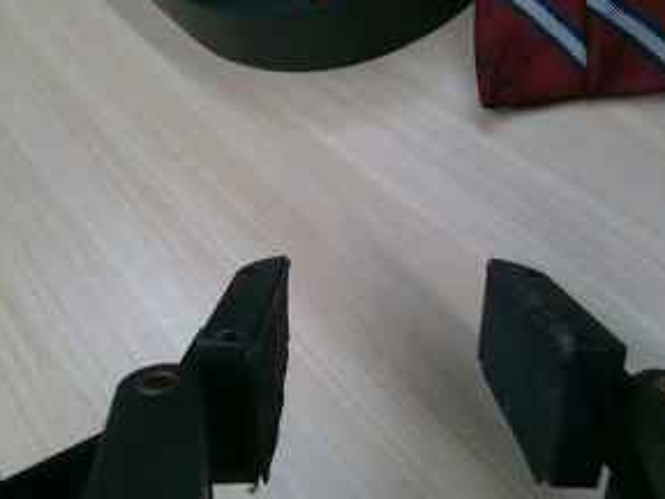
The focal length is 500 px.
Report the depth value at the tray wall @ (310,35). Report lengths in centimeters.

16.0 cm from the camera.

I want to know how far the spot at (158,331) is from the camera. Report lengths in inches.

Looks like 6.4 in.

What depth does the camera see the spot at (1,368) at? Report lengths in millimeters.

Somewhere near 173 mm.

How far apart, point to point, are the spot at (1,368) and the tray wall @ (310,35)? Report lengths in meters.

It comes to 0.154 m.

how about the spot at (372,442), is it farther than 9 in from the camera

No

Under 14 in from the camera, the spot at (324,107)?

Yes

